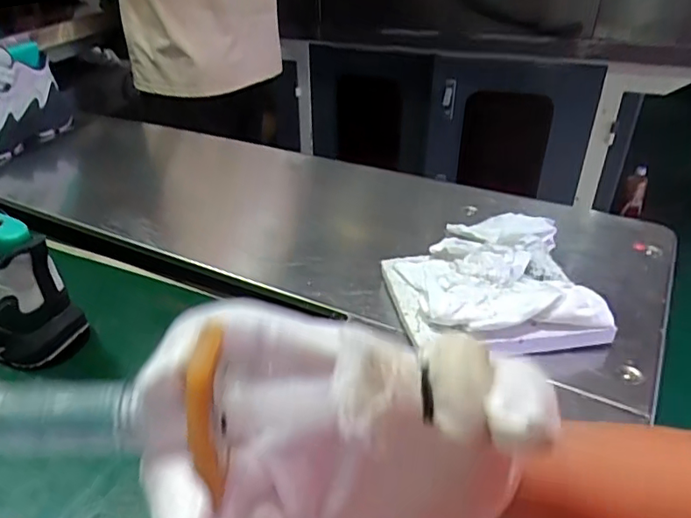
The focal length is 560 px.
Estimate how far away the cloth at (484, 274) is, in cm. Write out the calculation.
Endpoints: (401, 326), (604, 299)
Physical span ≈ 19.1 cm
Apparent span = √((604 - 401)² + (326 - 299)²) = 205 px
Distance = focal length × physical span / apparent span = 560 × 19.1 / 205 = 52.2 cm
